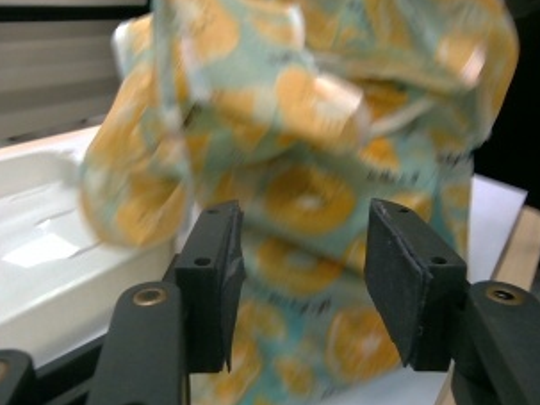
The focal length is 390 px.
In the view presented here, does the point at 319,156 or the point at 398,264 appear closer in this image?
the point at 398,264

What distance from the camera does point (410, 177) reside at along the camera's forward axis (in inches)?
7.36

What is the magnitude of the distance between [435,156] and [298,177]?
2.88 inches

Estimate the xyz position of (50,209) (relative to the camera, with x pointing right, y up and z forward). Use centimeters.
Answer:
(-20.6, -0.7, 36.1)

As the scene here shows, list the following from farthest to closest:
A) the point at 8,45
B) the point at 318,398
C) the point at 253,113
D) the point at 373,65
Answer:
the point at 8,45, the point at 318,398, the point at 373,65, the point at 253,113

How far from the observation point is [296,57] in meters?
0.150

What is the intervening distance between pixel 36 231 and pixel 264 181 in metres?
0.252

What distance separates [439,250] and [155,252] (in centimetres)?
23.3

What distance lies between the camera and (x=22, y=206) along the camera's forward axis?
0.361 meters

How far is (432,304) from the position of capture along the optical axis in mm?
73

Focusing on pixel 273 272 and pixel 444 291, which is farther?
pixel 273 272

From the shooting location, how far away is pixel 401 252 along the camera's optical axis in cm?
8.1

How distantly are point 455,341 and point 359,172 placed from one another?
0.116 m

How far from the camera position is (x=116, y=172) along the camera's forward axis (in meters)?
0.168

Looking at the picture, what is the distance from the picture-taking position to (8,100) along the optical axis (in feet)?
4.706

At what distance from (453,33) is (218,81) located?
0.110m

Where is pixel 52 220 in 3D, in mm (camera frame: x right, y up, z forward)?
(-197, -16, 347)

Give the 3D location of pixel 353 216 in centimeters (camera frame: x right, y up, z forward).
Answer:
(4.0, -0.7, 18.3)

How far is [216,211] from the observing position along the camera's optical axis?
3.79 inches

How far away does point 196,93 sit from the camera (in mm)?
148

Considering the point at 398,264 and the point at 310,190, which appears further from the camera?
the point at 310,190

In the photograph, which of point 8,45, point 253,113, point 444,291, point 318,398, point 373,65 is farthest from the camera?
point 8,45

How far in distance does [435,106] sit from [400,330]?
138 mm
